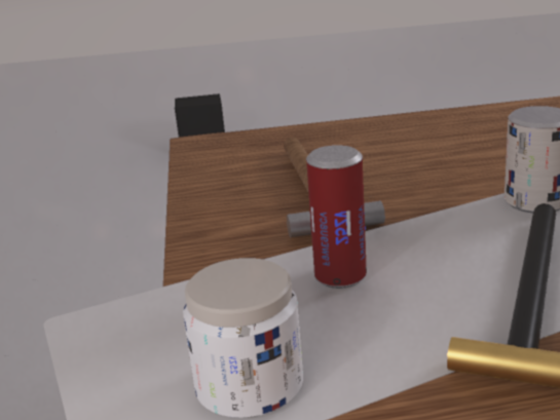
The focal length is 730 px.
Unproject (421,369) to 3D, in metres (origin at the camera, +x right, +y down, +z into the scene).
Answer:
(0.116, 0.130, 0.594)

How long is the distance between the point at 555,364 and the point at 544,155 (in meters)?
0.322

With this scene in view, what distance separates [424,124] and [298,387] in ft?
2.249

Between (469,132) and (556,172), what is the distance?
1.016 feet

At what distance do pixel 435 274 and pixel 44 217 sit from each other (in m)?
2.063

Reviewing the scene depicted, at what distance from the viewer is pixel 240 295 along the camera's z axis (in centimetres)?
53.7

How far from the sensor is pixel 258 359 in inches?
21.01

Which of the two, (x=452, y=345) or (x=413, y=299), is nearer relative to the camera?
(x=452, y=345)

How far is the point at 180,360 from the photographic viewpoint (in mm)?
635

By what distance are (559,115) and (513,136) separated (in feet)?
0.186

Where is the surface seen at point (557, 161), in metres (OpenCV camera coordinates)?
(0.312, -0.054, 0.804)

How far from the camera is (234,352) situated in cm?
52.9

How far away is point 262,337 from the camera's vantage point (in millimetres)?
527

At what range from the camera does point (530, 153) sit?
806 mm

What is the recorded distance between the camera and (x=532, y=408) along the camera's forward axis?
54.1cm

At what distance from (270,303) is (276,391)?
7.4 cm

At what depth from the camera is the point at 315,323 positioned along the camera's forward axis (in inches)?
26.29

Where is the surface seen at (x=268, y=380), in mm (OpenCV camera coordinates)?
(-8, 126, 544)

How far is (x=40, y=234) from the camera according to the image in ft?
7.963
